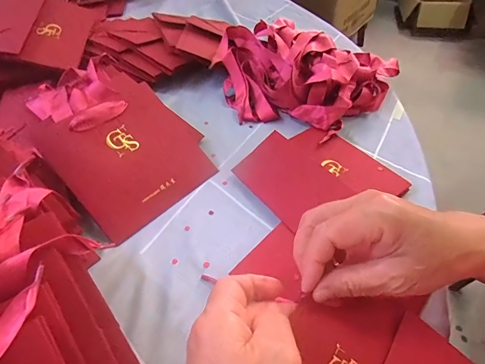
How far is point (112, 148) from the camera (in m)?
0.37
